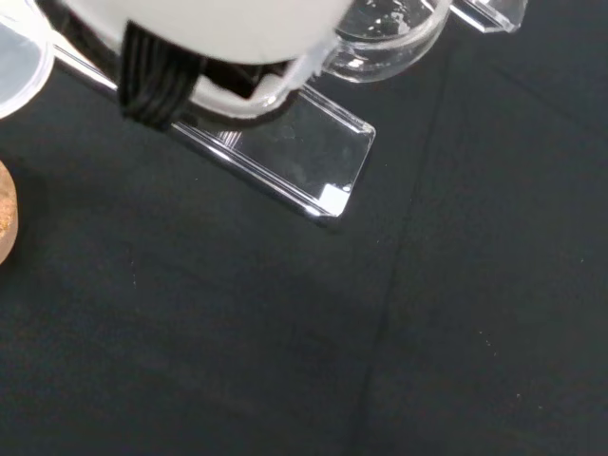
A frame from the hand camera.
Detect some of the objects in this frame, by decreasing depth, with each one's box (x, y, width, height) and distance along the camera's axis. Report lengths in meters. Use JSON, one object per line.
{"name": "clear plastic tray", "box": [54, 31, 321, 187], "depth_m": 0.435}
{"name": "cork lid", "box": [0, 162, 18, 101], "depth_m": 0.308}

